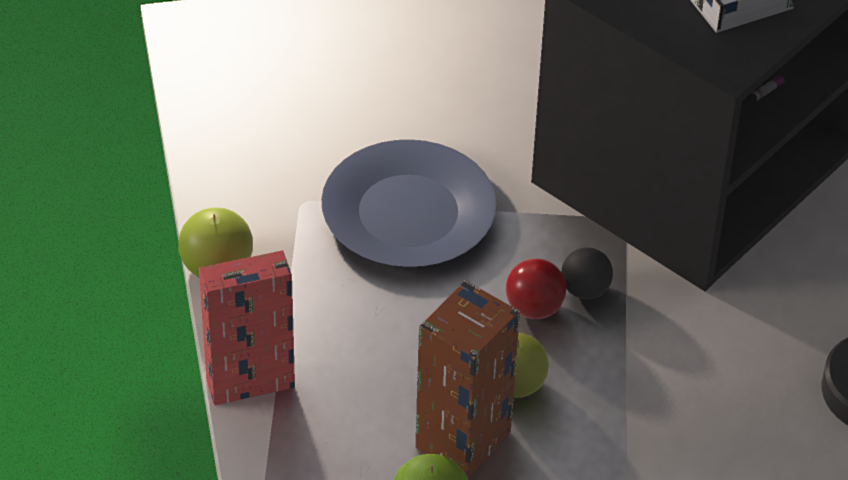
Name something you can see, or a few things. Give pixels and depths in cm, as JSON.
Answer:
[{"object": "ball", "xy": [536, 288], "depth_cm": 267.9}]

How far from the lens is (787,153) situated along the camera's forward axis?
2.89 m

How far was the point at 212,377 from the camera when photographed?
2.60 m

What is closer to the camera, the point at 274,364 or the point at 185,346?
the point at 274,364

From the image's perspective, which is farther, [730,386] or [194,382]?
[194,382]

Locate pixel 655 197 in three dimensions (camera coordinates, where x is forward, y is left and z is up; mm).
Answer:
(2724, -254, 47)

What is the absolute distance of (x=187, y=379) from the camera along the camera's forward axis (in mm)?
3749

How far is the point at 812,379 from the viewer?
8.784 feet

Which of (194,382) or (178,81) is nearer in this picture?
(178,81)

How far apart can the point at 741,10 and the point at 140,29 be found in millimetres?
1868

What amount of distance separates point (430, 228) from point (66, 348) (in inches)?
44.70

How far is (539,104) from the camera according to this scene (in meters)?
2.77

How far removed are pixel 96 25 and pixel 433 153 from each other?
153.8cm

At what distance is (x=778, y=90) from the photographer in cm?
275.5

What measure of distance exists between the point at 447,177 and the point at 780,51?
17.93 inches

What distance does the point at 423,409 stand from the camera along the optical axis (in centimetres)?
254.7

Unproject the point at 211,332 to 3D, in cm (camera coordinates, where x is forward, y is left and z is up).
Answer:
(254.6, 21.8, -9.5)

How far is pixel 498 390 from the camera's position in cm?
252.9
